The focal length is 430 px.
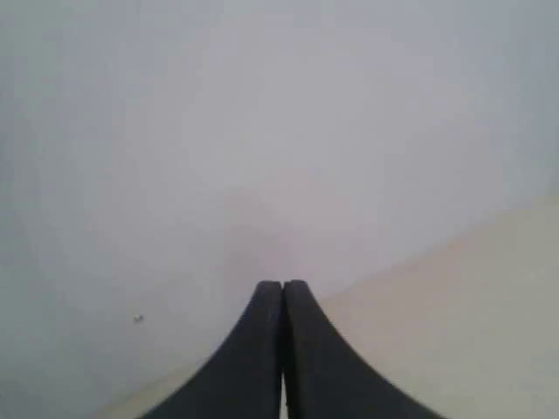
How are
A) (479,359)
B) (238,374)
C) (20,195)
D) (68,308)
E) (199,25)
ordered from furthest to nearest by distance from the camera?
1. (68,308)
2. (20,195)
3. (199,25)
4. (479,359)
5. (238,374)

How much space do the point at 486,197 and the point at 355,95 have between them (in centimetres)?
24.4

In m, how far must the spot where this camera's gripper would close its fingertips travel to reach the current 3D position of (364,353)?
0.477

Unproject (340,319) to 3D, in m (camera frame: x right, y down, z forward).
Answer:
(0.094, 0.192, 0.653)

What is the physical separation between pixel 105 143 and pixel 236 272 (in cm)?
28.2

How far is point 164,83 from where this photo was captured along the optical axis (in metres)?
0.553

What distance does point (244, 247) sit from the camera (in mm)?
684

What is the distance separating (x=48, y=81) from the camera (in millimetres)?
575

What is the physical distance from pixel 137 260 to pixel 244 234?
0.597 ft

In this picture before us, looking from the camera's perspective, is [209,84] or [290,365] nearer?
[290,365]

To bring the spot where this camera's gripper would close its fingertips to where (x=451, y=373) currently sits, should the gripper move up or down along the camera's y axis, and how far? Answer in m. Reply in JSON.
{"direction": "down", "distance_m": 0.153}

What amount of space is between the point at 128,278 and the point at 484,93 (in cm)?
60.7

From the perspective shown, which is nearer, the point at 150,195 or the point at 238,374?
the point at 238,374

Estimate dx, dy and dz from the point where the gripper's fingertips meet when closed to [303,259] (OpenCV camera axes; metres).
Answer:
(0.039, 0.073, 0.561)

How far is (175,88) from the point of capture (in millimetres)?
557

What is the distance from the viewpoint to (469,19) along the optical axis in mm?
564

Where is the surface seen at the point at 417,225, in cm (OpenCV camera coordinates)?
(20.9, 5.0, 64.9)

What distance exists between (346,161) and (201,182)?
0.221 metres

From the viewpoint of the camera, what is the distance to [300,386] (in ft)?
0.232

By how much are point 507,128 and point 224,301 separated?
1.643 ft

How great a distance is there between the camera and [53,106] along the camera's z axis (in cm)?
57.7

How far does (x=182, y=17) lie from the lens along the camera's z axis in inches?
20.99

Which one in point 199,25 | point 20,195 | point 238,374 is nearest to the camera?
point 238,374

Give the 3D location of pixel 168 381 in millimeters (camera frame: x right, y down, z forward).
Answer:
(-194, 335, 766)

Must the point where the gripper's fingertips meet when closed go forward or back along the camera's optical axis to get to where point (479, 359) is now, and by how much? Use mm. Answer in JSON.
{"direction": "forward", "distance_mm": 324}

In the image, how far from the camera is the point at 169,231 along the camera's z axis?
0.685 metres
